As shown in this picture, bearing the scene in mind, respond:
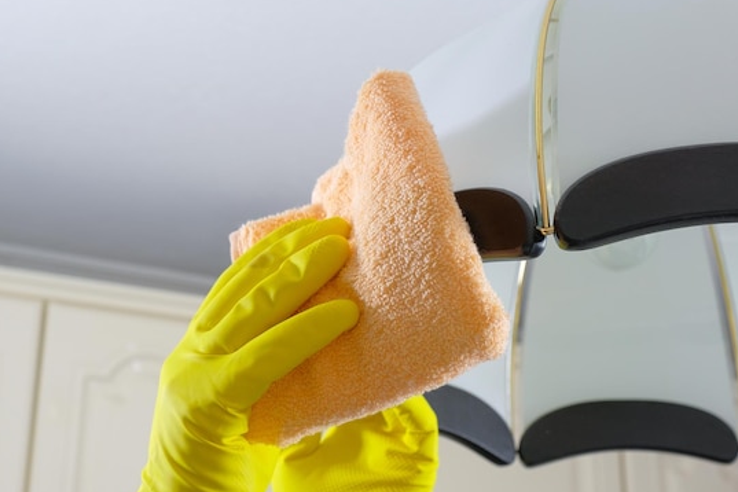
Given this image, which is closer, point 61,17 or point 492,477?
point 61,17

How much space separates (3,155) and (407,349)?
1.29 m

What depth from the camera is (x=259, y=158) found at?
1.72 meters

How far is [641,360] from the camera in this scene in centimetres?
94

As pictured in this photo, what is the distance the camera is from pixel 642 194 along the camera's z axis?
52 cm

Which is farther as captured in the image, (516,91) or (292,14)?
(292,14)

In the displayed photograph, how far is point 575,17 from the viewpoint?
60 centimetres

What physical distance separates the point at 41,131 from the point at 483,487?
104 centimetres

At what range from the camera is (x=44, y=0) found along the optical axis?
1256 mm

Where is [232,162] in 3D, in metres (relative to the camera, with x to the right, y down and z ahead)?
(-0.23, -0.14, 1.72)

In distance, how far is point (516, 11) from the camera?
66cm

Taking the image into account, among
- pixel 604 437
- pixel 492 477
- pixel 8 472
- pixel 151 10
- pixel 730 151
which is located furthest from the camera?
pixel 492 477

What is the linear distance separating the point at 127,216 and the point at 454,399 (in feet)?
3.88

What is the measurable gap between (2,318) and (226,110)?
506 millimetres

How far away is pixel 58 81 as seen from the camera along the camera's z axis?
4.73ft

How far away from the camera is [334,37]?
1.35 m

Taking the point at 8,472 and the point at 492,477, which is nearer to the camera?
the point at 8,472

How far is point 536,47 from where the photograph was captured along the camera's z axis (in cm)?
60

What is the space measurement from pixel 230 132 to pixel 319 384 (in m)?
1.07

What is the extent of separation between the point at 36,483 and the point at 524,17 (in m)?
1.26

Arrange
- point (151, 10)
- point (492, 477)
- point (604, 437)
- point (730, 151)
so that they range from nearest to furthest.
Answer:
point (730, 151)
point (604, 437)
point (151, 10)
point (492, 477)

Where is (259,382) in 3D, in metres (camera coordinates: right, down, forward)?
(-0.06, 0.08, 0.59)

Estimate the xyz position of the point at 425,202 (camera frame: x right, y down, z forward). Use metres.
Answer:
(0.03, -0.02, 0.54)
